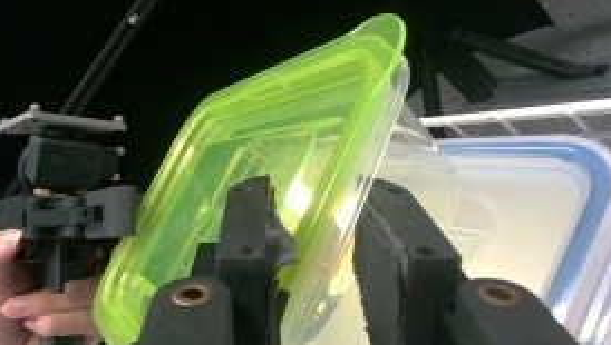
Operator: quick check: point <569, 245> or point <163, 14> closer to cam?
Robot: Point <569, 245>
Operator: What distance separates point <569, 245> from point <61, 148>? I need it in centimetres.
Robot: Roughly 27.9 cm
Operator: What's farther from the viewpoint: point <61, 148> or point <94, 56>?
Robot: Point <94, 56>
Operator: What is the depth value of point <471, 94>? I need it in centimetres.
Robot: Roughly 162.2 cm
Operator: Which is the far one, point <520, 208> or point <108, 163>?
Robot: Point <108, 163>
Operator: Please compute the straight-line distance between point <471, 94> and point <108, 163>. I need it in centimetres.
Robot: Roughly 148.6 cm
